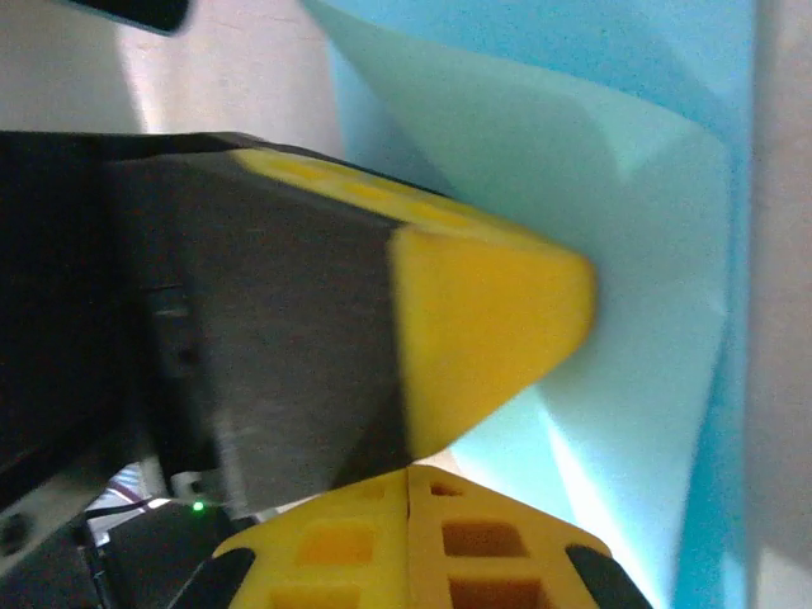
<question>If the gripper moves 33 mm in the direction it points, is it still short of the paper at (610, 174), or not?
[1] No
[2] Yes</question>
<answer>[1] No</answer>
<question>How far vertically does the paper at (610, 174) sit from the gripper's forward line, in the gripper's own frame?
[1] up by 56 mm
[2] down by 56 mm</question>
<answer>[1] up by 56 mm</answer>
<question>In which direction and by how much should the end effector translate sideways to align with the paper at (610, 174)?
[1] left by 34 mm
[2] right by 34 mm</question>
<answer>[2] right by 34 mm</answer>
